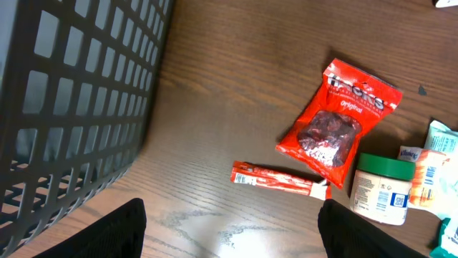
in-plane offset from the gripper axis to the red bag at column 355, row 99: Right by 17 cm / down by 3 cm
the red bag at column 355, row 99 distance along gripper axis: 24 cm
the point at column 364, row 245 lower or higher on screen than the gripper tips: Lower
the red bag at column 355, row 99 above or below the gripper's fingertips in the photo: Above
